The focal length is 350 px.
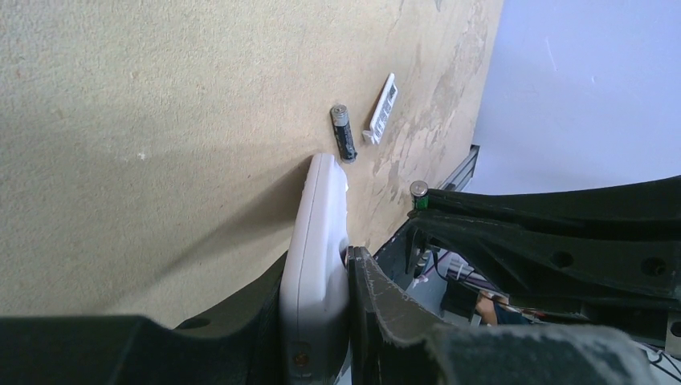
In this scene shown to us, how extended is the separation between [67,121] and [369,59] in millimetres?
186

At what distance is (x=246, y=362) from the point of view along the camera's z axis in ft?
0.205

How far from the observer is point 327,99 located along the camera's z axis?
0.676ft

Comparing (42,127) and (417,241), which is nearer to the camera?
(42,127)

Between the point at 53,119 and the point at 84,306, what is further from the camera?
the point at 84,306

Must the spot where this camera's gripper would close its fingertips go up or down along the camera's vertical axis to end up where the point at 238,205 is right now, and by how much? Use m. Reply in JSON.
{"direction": "up", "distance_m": 0.019}

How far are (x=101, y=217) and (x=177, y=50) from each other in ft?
0.204

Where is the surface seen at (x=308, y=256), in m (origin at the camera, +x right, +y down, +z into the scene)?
(-0.012, 0.020, 0.112)

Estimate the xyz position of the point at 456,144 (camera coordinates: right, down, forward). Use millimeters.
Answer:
(182, -84, 568)

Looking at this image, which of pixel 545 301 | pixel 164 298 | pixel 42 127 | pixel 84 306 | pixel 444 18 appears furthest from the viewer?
pixel 444 18

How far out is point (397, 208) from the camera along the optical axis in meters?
0.385

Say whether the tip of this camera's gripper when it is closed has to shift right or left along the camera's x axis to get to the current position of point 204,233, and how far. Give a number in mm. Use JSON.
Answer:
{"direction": "left", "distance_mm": 55}

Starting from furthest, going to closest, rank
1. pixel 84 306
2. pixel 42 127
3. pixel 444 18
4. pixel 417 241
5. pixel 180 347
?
1. pixel 417 241
2. pixel 444 18
3. pixel 84 306
4. pixel 42 127
5. pixel 180 347

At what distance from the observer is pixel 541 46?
0.609m

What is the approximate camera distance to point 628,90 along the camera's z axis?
56.8 cm

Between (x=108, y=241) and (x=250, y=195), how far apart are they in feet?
0.219

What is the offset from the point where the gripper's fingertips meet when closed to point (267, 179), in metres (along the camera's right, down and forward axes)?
(-0.033, -0.033, 0.031)

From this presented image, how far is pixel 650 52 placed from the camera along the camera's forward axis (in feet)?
1.765

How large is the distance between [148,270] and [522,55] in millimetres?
700

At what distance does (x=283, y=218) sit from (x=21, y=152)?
124 mm

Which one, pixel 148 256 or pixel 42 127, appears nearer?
pixel 42 127

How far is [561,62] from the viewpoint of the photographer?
603mm

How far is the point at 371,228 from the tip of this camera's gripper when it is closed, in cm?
18.9

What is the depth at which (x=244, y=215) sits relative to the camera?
0.172 metres

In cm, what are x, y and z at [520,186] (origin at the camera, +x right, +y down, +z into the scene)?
(36.8, -1.9, 72.2)

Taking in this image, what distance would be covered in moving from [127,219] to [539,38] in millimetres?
705

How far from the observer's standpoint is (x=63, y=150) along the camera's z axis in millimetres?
98
